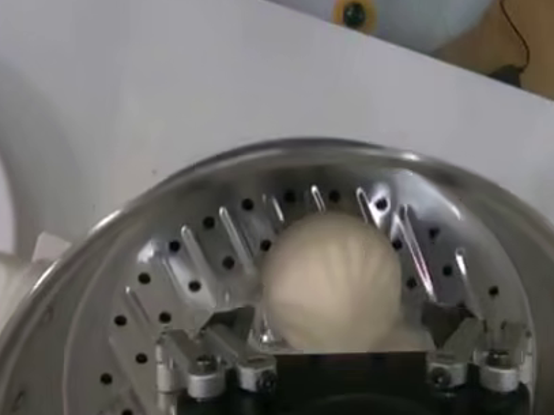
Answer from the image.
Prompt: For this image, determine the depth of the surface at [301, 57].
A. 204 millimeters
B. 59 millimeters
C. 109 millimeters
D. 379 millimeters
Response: D.

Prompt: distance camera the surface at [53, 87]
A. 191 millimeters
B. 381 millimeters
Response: B.

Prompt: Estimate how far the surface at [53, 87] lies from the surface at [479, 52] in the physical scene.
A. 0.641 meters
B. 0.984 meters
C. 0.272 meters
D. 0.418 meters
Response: B.

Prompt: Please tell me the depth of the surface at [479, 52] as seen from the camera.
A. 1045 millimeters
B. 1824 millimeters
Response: A.

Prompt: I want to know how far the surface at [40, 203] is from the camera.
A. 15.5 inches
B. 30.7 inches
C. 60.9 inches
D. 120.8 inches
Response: A.

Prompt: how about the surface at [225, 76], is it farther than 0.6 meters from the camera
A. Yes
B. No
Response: B.

